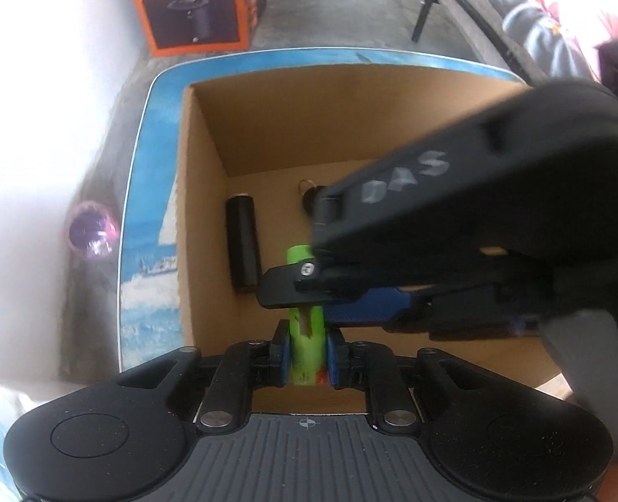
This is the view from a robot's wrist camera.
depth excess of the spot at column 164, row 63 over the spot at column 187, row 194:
0.90 metres
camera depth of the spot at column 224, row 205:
0.25 metres
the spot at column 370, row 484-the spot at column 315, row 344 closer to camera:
The spot at column 370, row 484
